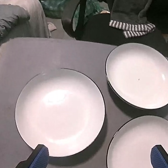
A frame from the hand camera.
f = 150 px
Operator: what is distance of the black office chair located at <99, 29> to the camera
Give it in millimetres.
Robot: 727 mm
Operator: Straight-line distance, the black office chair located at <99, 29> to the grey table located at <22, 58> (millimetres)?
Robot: 485 mm
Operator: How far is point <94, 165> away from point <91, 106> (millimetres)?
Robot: 114 mm
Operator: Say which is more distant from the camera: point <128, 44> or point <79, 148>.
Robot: point <128, 44>
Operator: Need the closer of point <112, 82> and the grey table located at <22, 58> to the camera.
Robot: point <112, 82>
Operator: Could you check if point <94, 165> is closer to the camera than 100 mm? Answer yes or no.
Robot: no
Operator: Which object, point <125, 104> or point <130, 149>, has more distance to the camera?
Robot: point <125, 104>
